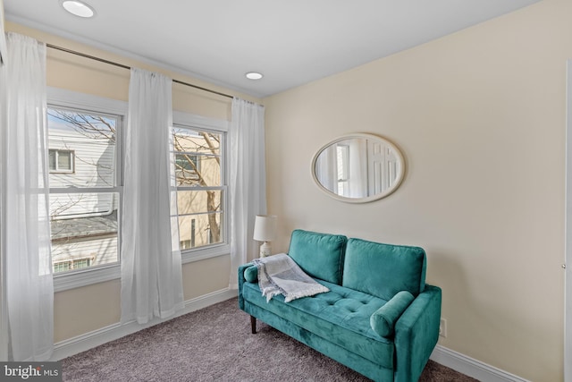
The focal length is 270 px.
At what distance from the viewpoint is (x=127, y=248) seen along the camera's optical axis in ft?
7.84

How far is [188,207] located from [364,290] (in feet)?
6.62

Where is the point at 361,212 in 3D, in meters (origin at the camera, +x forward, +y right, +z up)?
(2.63, 0.74, -0.21)

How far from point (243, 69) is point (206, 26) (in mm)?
758

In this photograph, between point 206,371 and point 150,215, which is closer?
point 206,371

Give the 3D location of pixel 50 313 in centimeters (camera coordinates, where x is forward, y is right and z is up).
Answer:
(200, -174, -90)

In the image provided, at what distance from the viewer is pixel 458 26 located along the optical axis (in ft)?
6.54

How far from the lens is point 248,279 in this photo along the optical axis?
2.45 metres

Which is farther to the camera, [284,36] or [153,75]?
[153,75]

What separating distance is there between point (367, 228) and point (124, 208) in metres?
2.22

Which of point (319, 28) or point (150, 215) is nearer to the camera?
point (319, 28)

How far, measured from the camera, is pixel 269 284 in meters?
2.36

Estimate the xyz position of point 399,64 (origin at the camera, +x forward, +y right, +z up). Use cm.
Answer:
(237, 99, 110)

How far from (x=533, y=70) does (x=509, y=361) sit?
6.39 ft

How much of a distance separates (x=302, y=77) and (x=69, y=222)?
8.45 feet

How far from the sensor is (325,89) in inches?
115

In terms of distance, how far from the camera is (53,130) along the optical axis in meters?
2.16

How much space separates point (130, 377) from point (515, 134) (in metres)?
3.16

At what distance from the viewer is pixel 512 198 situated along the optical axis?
183cm

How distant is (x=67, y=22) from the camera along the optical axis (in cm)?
198

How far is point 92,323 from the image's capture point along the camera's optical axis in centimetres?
227
